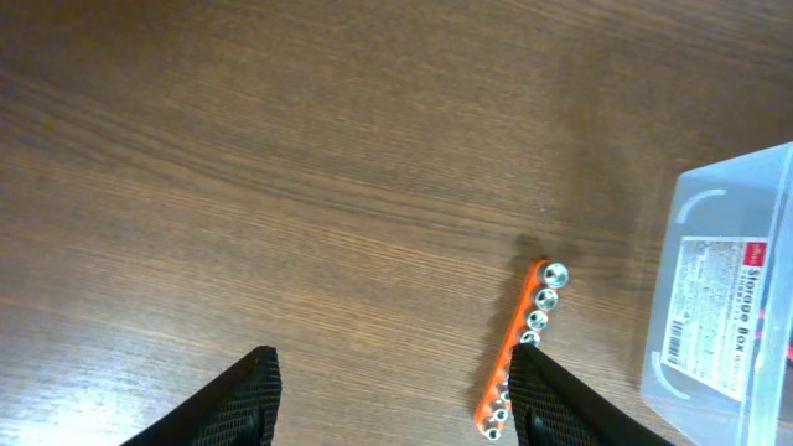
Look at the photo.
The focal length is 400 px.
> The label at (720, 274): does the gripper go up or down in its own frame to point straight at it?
down
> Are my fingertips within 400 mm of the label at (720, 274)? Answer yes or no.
yes
